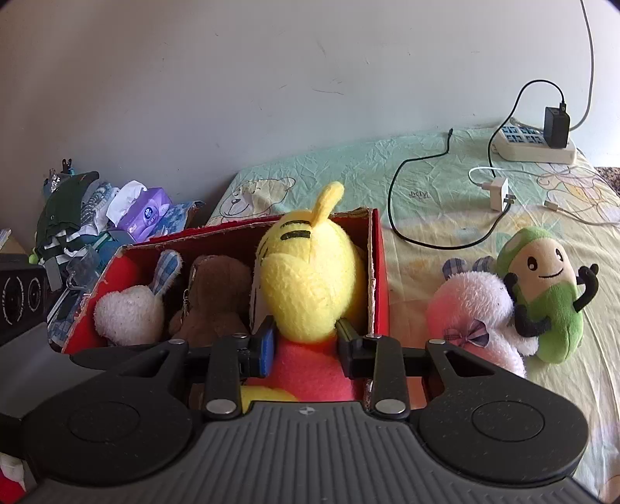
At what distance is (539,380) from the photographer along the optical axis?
179mm

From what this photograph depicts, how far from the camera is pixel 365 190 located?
45.5cm

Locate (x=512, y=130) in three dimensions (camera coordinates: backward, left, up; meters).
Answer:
(-0.406, -0.380, 0.228)

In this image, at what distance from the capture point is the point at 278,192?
20.69 inches

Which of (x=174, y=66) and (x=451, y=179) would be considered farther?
(x=174, y=66)

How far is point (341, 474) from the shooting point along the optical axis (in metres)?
0.037

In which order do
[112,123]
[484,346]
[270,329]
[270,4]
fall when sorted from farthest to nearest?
[112,123], [270,4], [484,346], [270,329]

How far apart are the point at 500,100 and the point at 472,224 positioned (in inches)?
14.28

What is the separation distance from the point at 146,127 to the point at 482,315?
0.767m

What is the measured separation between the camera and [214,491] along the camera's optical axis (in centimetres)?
3.2

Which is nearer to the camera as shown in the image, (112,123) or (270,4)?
(270,4)

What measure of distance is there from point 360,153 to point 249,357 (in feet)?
1.721

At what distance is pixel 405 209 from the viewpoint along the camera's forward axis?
394 millimetres

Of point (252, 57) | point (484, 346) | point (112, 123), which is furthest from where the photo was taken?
point (112, 123)

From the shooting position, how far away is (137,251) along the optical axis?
28.8cm

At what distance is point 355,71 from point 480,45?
268 mm

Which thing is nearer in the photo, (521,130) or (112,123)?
(521,130)

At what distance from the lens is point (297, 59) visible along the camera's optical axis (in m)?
0.472

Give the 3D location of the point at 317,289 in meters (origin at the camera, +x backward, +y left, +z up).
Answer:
(-0.118, -0.003, -0.015)

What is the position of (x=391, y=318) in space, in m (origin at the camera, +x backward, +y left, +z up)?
(-0.282, -0.085, -0.067)

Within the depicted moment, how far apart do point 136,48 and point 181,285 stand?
22.92 inches

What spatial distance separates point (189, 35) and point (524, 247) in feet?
2.176

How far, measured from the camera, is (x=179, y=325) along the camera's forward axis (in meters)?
0.255
